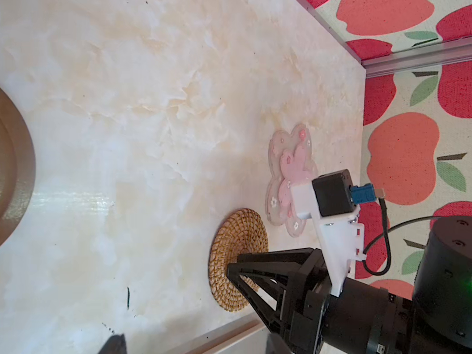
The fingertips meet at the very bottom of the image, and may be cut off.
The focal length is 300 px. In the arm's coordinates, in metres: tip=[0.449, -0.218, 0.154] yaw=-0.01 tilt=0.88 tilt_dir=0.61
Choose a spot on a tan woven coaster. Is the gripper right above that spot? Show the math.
Tan woven coaster: pixel (242, 235)
Spot straight below the gripper: (37, 261)
Error right in the picture ≈ 0.214 m
Error up in the picture ≈ -0.013 m (as if seen from straight overhead; perspective puts the point's pixel above the landing spot)
Picture right, in the arm's axes = (cos(yaw), sin(yaw)) = (cos(-0.01), sin(-0.01)) = (1.000, -0.010)
Picture up, in the arm's axes = (-sin(yaw), cos(yaw)) = (0.010, 1.000)
Move = error right * picture right + error up * picture up = 0.214 * (1.000, -0.010) + (-0.013) * (0.010, 1.000) = (0.214, -0.015) m
Target = tip + move = (0.449, -0.218) + (0.214, -0.015) = (0.663, -0.233) m
Distance to move = sqrt(0.214^2 + (-0.015)^2) = 0.215 m
Lined up (within 0.02 m)? 0.215 >= 0.02, so no
